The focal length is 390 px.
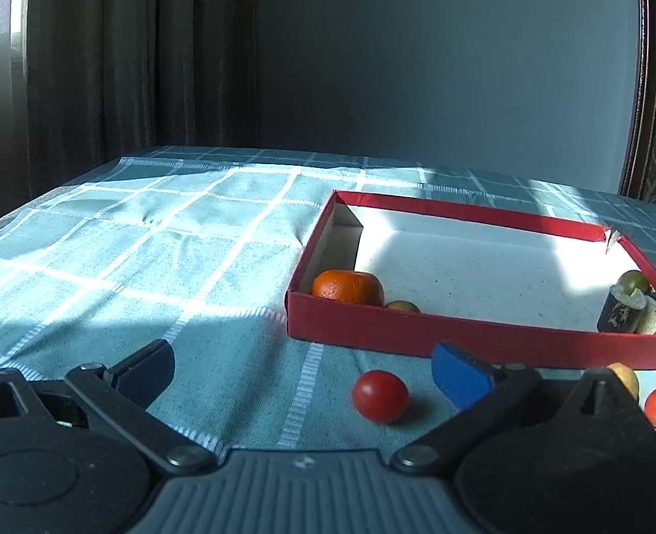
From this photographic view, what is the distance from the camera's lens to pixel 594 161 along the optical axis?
955 mm

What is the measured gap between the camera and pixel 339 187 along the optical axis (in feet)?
1.61

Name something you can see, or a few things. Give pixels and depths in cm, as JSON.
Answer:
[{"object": "red tray", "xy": [489, 346], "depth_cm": 21.3}, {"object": "small brown fruit", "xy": [402, 307], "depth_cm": 22.9}, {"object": "checked teal tablecloth", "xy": [115, 249], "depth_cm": 31.4}, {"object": "green tomato", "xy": [633, 279], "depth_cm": 26.8}]

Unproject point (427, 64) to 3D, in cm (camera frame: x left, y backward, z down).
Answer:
(-30.6, -104.2, -59.9)

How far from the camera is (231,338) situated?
23.0 cm

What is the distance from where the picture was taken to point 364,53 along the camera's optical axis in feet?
3.59

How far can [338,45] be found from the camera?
3.646 feet

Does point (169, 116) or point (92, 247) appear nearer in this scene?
point (92, 247)

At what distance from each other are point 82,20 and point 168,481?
0.97m

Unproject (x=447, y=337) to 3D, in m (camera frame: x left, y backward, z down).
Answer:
(-0.068, -0.215, 0.040)

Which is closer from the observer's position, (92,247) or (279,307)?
(279,307)

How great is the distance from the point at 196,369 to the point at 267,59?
1271 millimetres

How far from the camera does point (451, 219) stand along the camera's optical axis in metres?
0.37

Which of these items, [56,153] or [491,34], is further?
[491,34]

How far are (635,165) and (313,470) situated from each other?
116.8 centimetres

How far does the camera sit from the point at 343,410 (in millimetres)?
190

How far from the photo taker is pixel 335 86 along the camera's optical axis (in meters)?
1.18

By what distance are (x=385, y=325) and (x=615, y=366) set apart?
14.9cm
